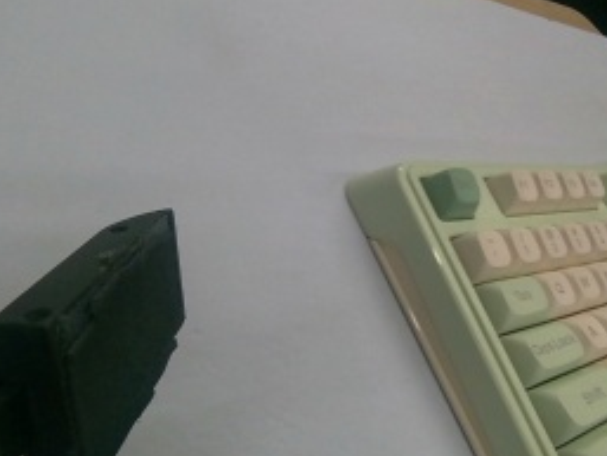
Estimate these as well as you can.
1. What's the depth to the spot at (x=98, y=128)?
19 cm
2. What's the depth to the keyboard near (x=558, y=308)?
18 cm
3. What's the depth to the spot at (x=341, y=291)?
18 cm
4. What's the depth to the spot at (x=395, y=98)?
28 cm
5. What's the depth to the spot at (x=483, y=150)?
29 cm
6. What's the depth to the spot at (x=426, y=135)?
27 cm
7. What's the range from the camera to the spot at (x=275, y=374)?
16 cm
